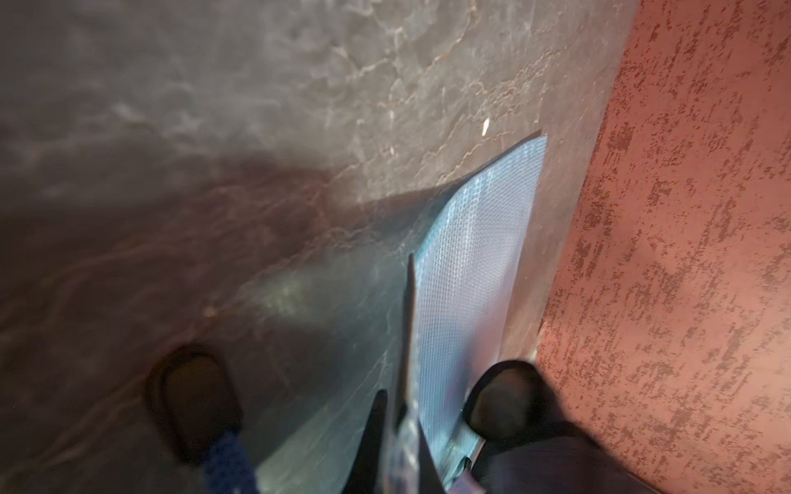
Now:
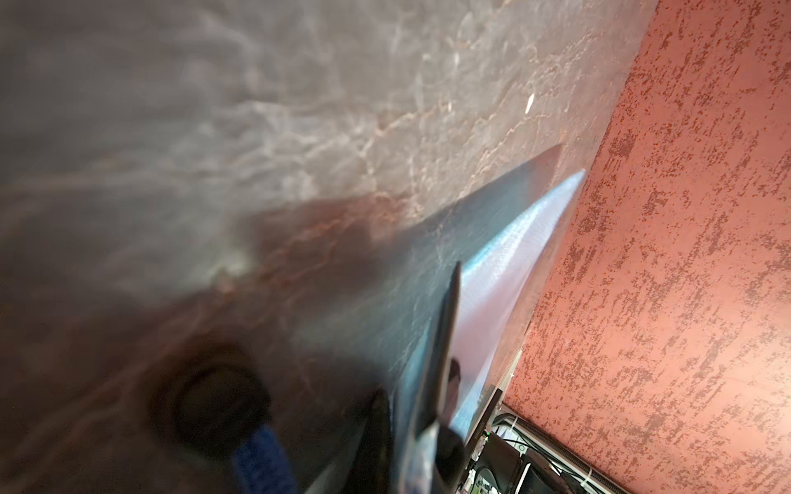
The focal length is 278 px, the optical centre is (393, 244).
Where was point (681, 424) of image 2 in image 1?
[709, 418]
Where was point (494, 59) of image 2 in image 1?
[434, 104]
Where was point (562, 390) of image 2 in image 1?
[581, 389]
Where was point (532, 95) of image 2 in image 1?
[486, 120]
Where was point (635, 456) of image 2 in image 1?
[664, 454]
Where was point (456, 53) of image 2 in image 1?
[390, 111]
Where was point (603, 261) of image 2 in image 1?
[612, 255]
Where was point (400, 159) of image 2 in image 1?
[348, 200]
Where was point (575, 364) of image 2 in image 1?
[592, 362]
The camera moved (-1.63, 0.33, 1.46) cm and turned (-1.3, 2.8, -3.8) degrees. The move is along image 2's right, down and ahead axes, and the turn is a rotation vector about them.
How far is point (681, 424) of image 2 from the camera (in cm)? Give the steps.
Same point in image 1: (709, 418)
Lens distortion: small, but non-square pixels can throw off triangulation
Estimated depth ≈ 53.3 cm
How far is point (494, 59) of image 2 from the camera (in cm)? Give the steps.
Same point in image 1: (434, 104)
Lens distortion: small, but non-square pixels can throw off triangulation
Estimated depth ≈ 7.7 cm
